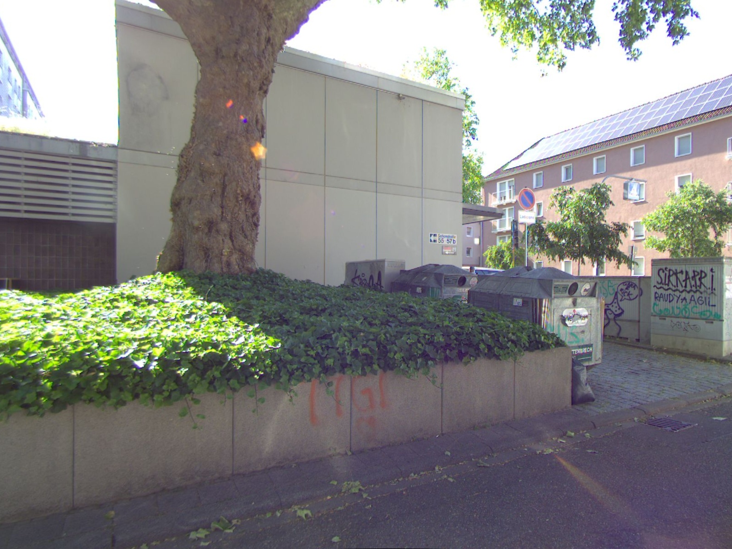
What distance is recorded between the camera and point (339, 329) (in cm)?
420

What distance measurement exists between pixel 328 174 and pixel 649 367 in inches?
360

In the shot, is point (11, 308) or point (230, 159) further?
point (230, 159)

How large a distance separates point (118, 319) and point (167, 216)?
3.31m

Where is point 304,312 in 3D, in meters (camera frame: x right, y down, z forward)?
(-0.68, 0.41, 5.12)

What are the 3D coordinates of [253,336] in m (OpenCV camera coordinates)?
(-0.93, 0.50, 3.81)

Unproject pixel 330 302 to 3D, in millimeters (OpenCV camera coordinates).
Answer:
(-421, 320, 5414)

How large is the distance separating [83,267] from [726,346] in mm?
14125

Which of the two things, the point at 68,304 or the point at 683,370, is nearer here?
the point at 68,304

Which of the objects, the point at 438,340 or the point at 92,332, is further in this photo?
the point at 438,340

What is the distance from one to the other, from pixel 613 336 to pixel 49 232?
43.0ft

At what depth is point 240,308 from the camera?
16.7ft

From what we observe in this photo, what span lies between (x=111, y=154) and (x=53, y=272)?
9.62ft

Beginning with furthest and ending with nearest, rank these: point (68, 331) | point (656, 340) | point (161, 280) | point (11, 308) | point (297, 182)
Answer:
point (297, 182), point (656, 340), point (161, 280), point (11, 308), point (68, 331)

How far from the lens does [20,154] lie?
9859 millimetres

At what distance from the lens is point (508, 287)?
20.8 ft

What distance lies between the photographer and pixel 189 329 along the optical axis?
3754mm

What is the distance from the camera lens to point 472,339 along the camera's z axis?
464cm

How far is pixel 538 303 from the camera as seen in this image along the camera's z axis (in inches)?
234

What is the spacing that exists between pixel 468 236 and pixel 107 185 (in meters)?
56.8

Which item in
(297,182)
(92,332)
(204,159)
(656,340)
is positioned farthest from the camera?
(297,182)

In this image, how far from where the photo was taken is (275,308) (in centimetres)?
499

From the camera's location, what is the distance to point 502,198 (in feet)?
151
